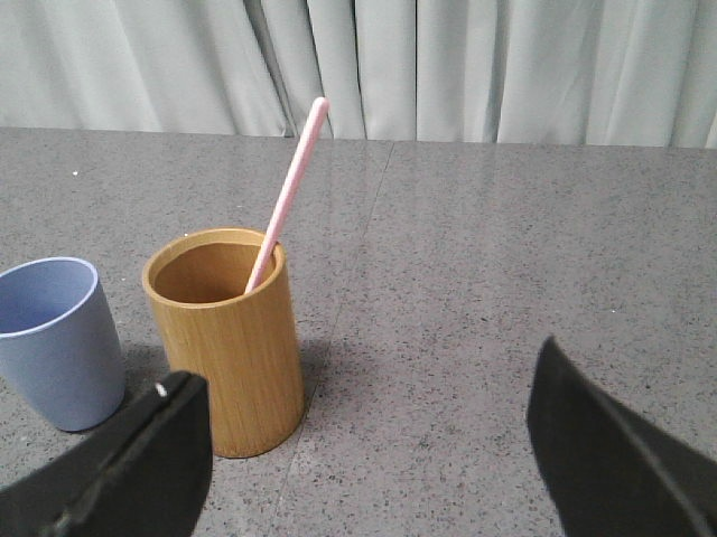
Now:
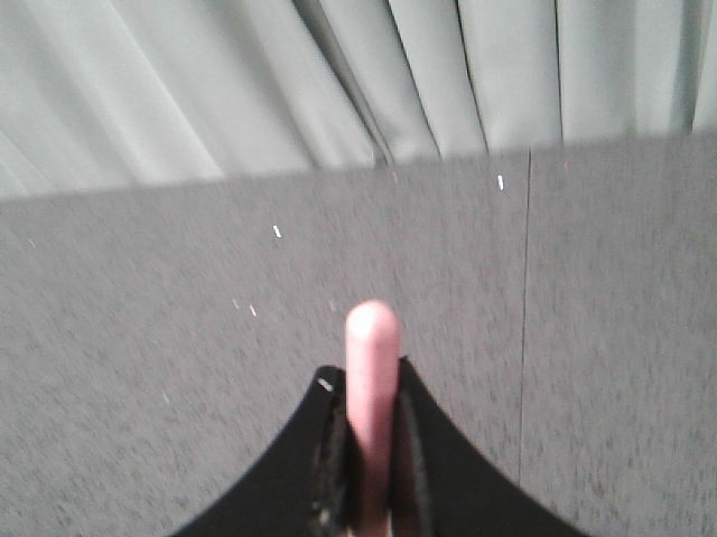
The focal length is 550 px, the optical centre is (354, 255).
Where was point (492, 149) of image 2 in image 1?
[369, 138]
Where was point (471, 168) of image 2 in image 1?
[352, 148]
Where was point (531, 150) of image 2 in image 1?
[395, 141]
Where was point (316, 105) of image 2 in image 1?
[247, 86]
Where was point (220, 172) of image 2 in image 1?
[159, 129]
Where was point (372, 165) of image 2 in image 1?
[282, 137]
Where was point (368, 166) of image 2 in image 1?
[279, 137]
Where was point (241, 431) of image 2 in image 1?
hidden
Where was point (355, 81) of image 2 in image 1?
[279, 70]
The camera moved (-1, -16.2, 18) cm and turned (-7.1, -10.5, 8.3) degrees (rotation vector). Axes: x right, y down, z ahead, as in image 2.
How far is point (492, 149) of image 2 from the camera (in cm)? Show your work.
Same point in image 1: (369, 138)
Lens distortion: small
Without the rotation = (369, 138) rotated by (7.1, 10.5, -8.3) degrees = (450, 53)
Disparity in y = 53 - 149 = -96 px
Pixels from centre = 53 - 255 = -202 px
Depth = (focal length * move down - pixels from centre * move ahead) / disparity = (550 * (-16.2) - (-202) * 18) / (-96) = (-8910 - (-3636)) / (-96) = -5274 / (-96) = 54.9 cm
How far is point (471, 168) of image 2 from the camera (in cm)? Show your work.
Same point in image 1: (352, 148)
Lens distortion: small
Without the rotation = (352, 148) rotated by (7.1, 10.5, -8.3) degrees = (434, 67)
Disparity in y = 67 - 168 = -101 px
Pixels from centre = 67 - 255 = -188 px
Depth = (focal length * move down - pixels from centre * move ahead) / disparity = (550 * (-16.2) - (-188) * 18) / (-101) = (-8910 - (-3384)) / (-101) = -5526 / (-101) = 54.7 cm
